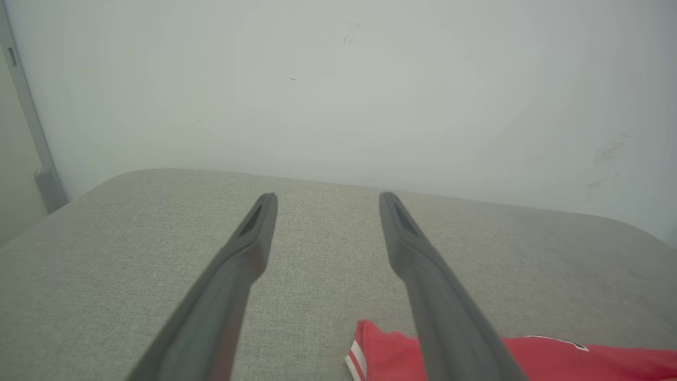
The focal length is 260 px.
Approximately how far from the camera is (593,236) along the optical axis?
0.434 meters

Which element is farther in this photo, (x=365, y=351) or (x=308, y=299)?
(x=308, y=299)

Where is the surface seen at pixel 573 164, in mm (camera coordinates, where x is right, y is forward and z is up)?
(627, 671, 41)

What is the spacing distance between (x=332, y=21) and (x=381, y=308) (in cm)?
52.2

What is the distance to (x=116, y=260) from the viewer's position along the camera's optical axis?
10.45 inches

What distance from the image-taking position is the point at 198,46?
0.539m

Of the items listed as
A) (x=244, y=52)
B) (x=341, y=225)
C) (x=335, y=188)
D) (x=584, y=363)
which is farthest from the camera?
(x=244, y=52)

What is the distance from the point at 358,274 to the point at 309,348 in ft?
0.314

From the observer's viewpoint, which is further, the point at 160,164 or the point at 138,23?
the point at 160,164

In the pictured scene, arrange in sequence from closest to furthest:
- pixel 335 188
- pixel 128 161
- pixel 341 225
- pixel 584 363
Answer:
pixel 584 363 → pixel 341 225 → pixel 335 188 → pixel 128 161

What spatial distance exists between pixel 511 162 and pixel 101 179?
108.7cm

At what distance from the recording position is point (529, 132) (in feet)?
2.068

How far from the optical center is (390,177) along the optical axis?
676 millimetres

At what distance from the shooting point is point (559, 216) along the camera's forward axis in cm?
49.2

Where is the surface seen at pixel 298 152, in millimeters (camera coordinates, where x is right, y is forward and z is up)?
(-97, 644, 69)

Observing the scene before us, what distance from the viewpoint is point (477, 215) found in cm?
44.6

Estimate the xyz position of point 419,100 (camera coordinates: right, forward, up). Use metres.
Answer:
(0.186, 0.593, 0.182)

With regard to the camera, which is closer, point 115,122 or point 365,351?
point 365,351

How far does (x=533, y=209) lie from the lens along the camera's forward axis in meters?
0.501

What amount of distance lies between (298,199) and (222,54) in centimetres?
36.9

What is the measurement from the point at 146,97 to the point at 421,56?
0.623 meters

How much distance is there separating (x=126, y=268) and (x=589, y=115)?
3.085 feet

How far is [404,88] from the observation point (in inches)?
22.86
